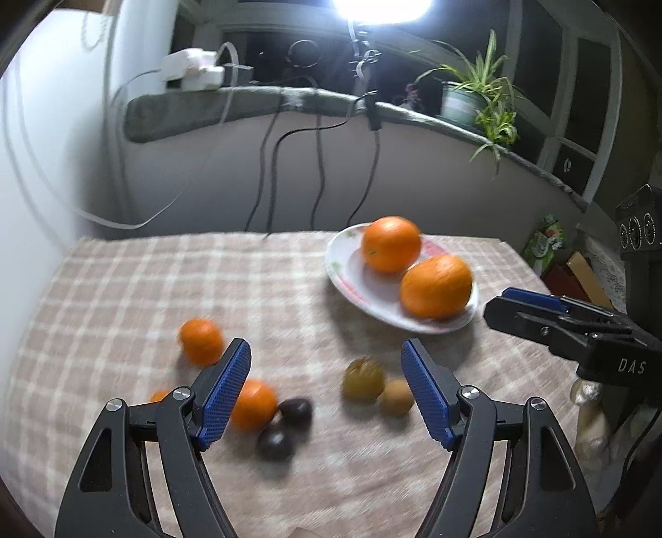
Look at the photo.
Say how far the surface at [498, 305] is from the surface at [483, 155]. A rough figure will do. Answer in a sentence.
I'd say 21 inches.

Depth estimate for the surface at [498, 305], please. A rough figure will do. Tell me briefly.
Around 5 inches.

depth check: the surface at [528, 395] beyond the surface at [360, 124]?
no

